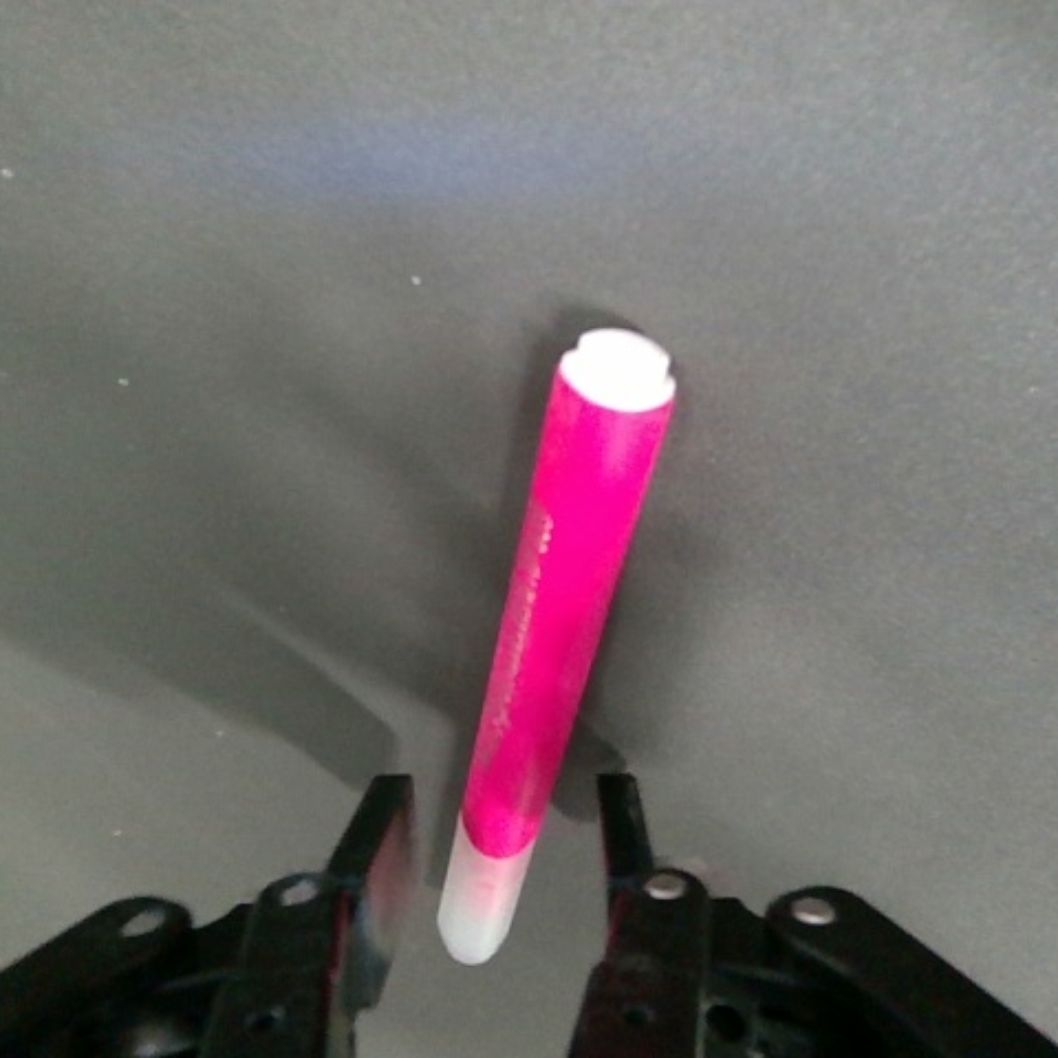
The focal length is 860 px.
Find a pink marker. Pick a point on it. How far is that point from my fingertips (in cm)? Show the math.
Where the fingertips would meet: pixel (506, 861), depth ≈ 16.4 cm
Pink marker: pixel (613, 386), depth ≈ 10.8 cm
Forward = object depth − fingertip depth = 10.8 − 16.4 = -5.6 cm
Right of the fingertips ≈ 1.7 cm
Down from the fingertips ≈ -8.1 cm
Total distance = √(forward² + right² + down²) = √((-5.6)² + 1.7² + (-8.1)²) = 10.0 cm
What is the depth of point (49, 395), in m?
0.135
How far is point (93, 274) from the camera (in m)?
0.123
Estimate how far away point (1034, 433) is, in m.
0.115
